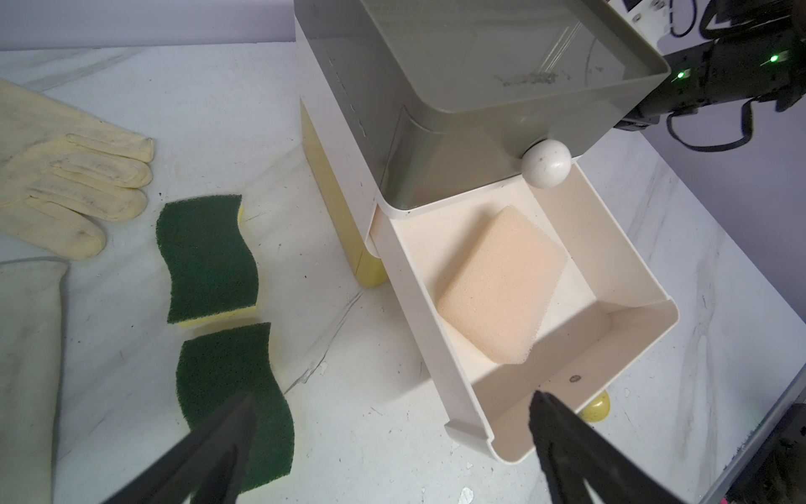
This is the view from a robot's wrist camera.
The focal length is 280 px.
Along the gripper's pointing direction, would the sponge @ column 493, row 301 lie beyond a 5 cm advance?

yes

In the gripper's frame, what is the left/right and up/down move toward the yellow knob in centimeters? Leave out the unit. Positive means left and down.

(-14.5, 10.0)

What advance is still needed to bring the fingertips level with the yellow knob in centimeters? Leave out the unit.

7.0

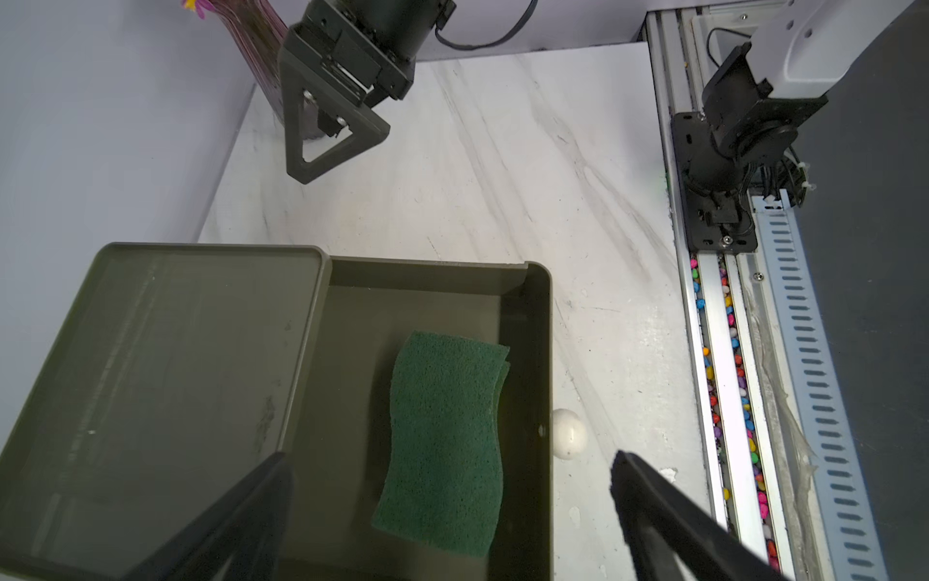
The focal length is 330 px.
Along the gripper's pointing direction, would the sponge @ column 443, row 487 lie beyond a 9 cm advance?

no

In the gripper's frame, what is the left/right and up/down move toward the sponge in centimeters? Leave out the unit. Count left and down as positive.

(0.8, 9.2)

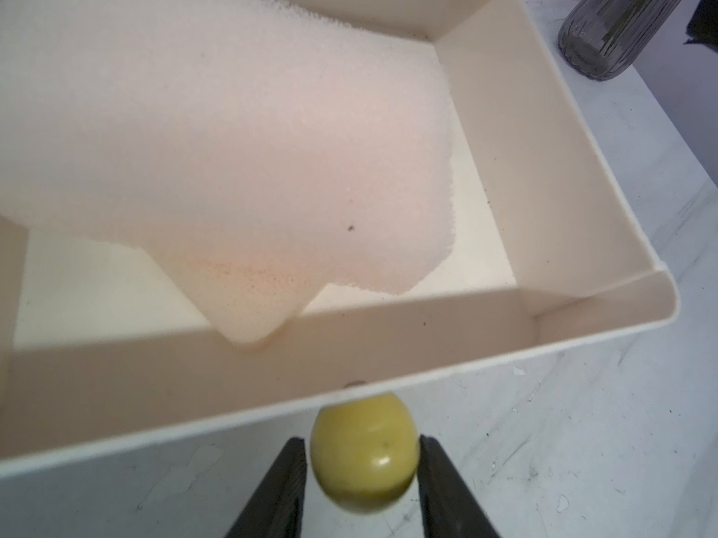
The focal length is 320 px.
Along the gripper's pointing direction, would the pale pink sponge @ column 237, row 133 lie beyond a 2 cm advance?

yes

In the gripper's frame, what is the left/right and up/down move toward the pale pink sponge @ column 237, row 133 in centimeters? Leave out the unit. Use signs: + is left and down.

(4.2, -8.0)

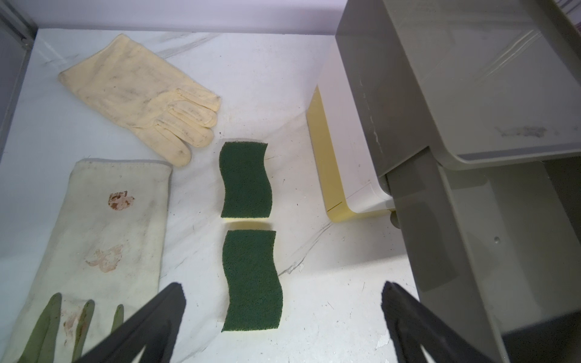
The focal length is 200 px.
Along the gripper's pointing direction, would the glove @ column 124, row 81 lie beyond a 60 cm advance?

no

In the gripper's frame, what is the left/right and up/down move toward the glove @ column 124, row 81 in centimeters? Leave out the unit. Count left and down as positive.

(27.3, -7.0)

